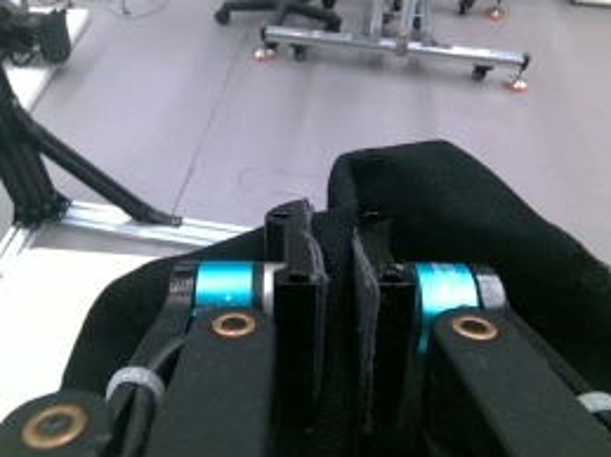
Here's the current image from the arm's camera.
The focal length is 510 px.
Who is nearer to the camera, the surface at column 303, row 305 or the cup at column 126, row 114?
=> not in this picture
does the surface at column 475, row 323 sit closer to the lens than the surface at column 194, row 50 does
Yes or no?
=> yes
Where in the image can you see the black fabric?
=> column 456, row 206
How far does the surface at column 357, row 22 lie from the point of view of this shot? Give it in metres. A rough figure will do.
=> 2.0
